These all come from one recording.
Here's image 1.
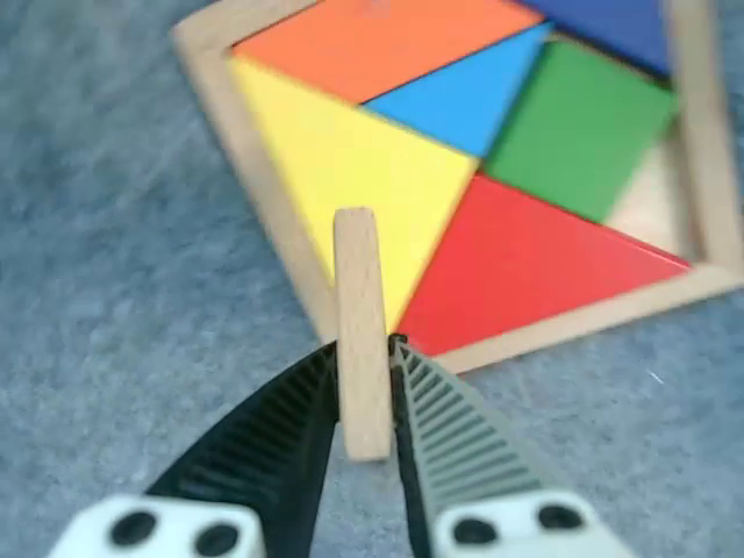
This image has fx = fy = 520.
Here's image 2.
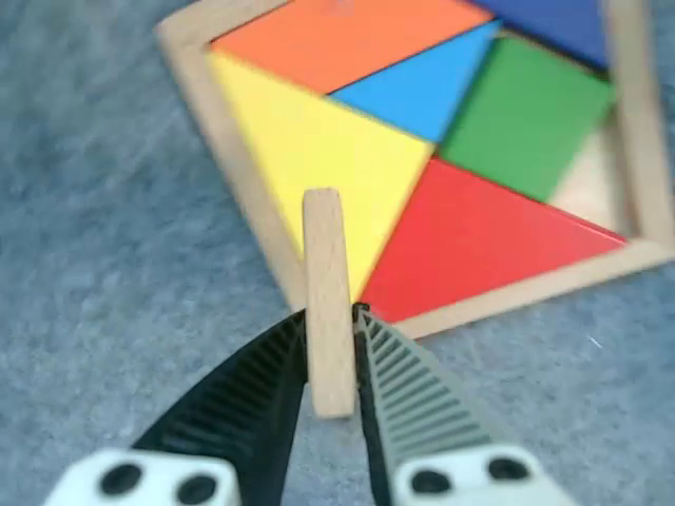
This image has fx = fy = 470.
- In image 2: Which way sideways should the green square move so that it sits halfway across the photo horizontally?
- Left
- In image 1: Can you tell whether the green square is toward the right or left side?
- Right
